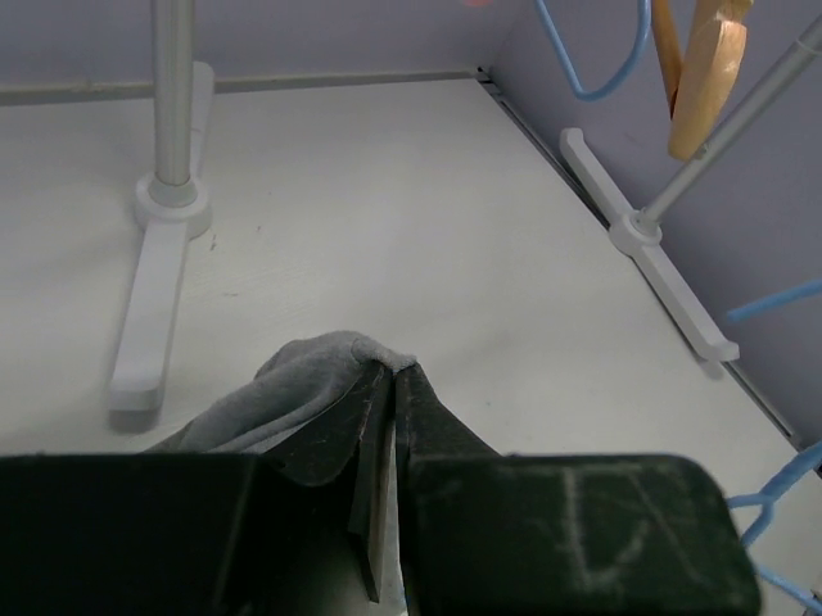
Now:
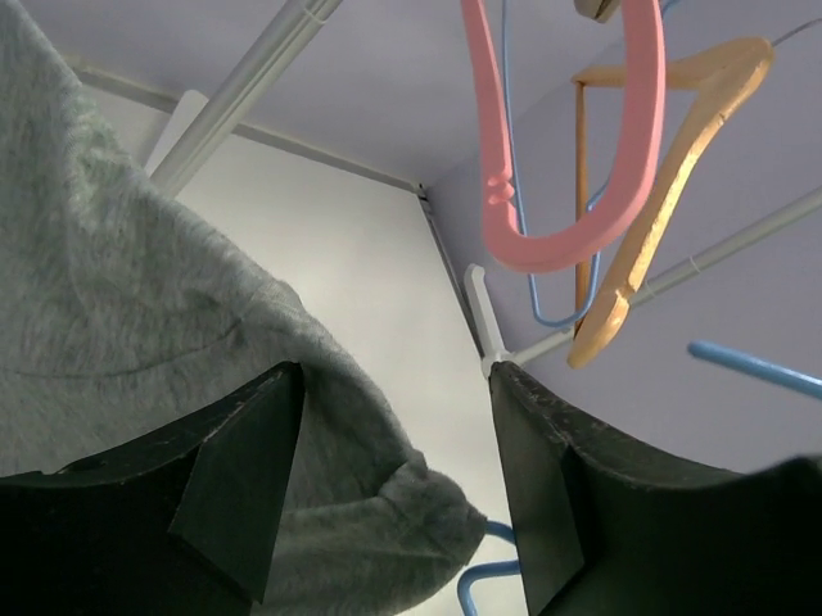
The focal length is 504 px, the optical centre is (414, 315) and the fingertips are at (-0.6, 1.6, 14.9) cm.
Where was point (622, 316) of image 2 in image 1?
[737, 55]
